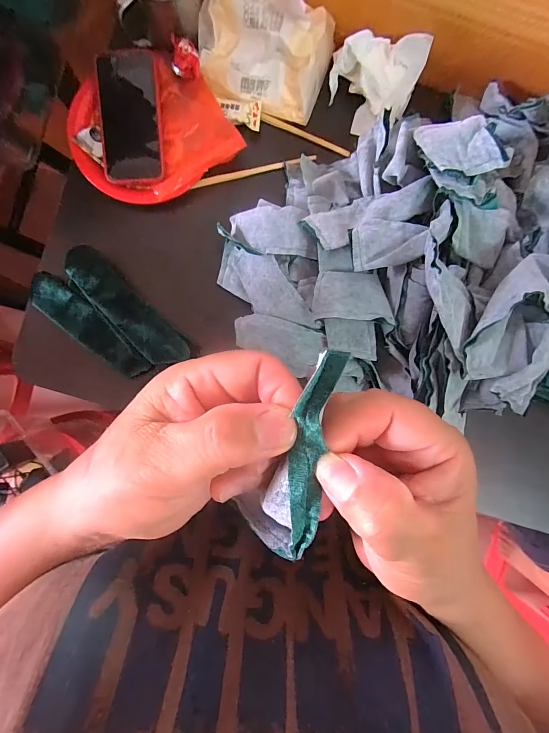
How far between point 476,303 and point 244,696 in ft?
1.09

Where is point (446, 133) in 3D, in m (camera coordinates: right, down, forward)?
(0.146, -0.198, 0.294)

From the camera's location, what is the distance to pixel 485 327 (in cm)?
30.4

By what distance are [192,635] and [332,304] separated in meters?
0.28

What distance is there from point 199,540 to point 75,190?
0.42 meters

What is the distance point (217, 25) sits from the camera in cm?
37.3

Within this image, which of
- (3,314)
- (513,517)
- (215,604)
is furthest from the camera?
(3,314)

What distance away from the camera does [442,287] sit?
0.30m

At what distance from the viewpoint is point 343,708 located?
0.15 m

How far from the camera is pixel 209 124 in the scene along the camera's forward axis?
397mm

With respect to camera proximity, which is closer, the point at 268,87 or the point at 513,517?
the point at 268,87

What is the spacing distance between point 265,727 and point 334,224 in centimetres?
35.8

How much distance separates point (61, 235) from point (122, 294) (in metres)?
0.12

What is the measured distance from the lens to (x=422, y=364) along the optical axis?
350mm

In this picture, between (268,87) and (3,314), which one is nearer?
(268,87)

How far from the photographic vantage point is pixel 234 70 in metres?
0.38

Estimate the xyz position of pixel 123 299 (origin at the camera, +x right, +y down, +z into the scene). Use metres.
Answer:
(-0.169, -0.074, 0.387)

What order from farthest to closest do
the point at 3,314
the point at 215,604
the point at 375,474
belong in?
the point at 3,314 → the point at 215,604 → the point at 375,474

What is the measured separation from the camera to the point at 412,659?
157mm

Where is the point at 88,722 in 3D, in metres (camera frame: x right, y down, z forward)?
(-0.068, 0.129, 0.125)

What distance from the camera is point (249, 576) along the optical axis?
188 mm

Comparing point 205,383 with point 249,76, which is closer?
point 205,383

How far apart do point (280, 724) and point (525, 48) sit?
2.045 ft
